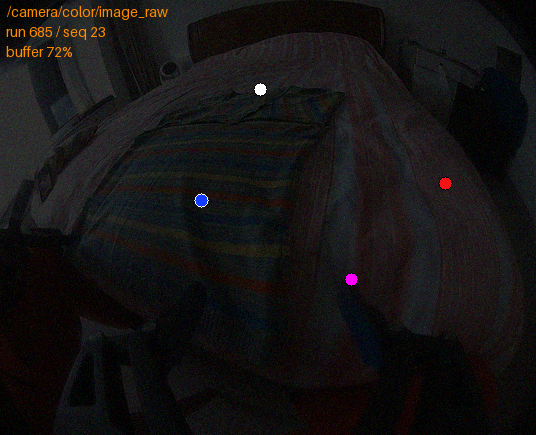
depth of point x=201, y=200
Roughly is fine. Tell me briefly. Close to 21 cm.
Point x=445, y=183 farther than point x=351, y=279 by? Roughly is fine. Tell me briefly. Just about 3 cm.
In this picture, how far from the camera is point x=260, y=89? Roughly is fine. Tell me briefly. Maybe 48 cm.
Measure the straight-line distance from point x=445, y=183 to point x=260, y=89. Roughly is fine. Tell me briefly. Best guess: 51 cm.
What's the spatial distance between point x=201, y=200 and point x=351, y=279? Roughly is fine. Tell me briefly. About 16 cm.
